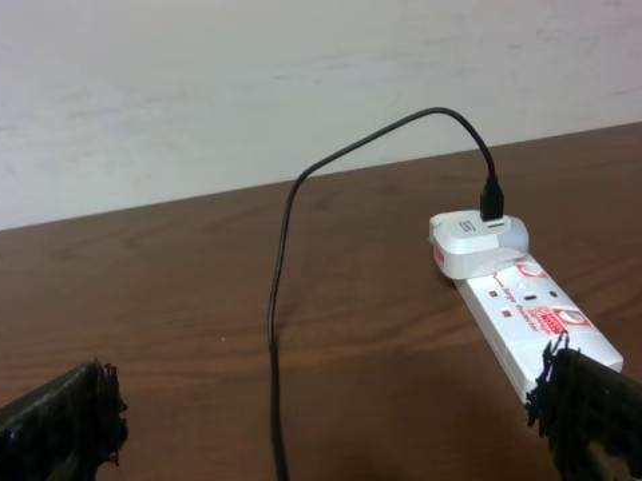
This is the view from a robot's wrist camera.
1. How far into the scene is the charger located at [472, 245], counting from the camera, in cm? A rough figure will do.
33 cm
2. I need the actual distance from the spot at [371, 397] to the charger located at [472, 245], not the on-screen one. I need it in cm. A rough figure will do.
14 cm
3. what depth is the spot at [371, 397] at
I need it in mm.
289 mm
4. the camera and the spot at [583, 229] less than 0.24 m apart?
no
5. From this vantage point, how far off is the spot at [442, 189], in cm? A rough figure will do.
52 cm
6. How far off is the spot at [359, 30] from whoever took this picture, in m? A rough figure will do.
0.52 m
